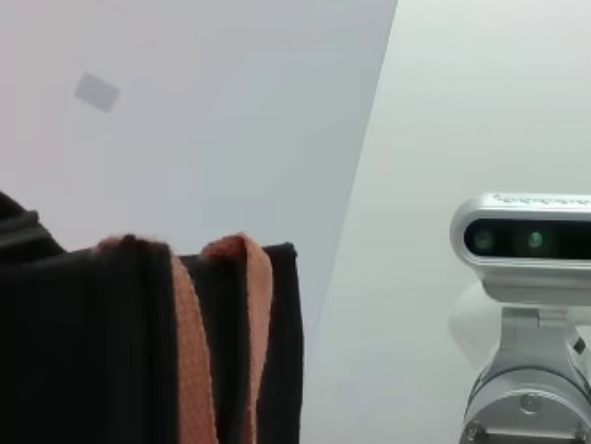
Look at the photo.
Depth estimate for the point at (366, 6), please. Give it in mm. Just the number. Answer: 839
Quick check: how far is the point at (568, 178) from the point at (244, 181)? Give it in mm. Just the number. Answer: 1136
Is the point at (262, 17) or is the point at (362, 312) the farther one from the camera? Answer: point at (362, 312)
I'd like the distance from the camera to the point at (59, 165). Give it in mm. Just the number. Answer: 854
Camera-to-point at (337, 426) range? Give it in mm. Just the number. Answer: 1927
